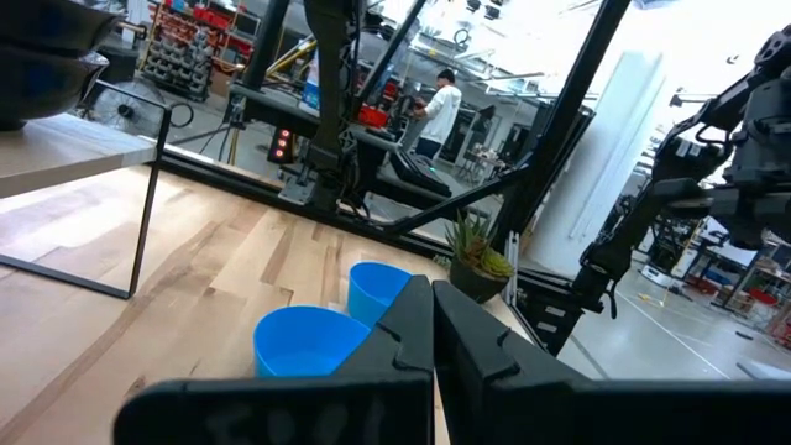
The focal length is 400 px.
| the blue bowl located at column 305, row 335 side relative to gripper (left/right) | left |
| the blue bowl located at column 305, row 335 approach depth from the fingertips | 0.253 m |
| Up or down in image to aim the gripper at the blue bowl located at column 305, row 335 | down |
